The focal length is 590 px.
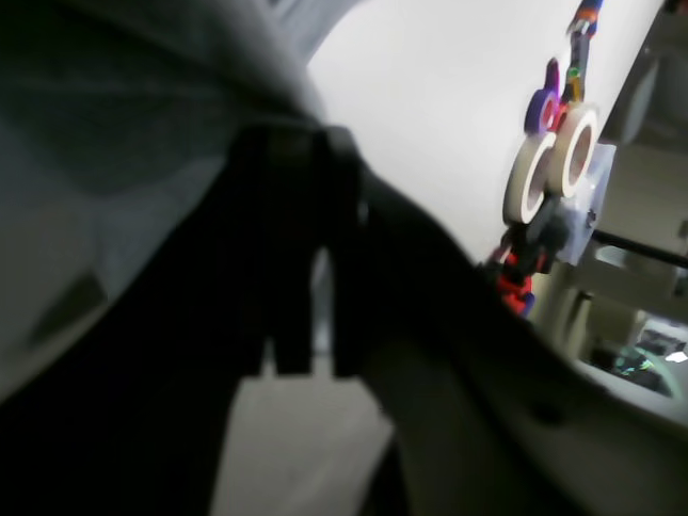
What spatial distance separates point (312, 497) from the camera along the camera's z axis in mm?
540

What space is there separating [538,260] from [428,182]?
13.86 inches

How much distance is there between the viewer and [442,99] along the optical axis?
0.46 metres

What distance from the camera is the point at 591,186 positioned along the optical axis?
83.3cm

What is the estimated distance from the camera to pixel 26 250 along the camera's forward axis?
0.18 m

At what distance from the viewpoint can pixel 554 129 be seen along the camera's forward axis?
2.341 feet

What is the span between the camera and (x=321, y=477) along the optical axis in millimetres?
544

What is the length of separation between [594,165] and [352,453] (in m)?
0.53

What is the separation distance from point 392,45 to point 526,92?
32.4 cm

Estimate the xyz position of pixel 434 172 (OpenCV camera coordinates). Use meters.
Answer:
(0.076, -0.073, 0.494)

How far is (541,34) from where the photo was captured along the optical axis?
0.61 metres

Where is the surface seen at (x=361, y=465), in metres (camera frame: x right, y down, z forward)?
(0.016, 0.213, 0.626)

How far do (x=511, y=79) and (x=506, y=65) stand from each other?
2.9cm

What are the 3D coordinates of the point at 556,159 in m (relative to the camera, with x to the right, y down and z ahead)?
(0.257, -0.121, 0.718)

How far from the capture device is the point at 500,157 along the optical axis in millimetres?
634

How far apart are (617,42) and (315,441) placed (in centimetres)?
83.0

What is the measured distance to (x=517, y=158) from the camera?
2.225ft
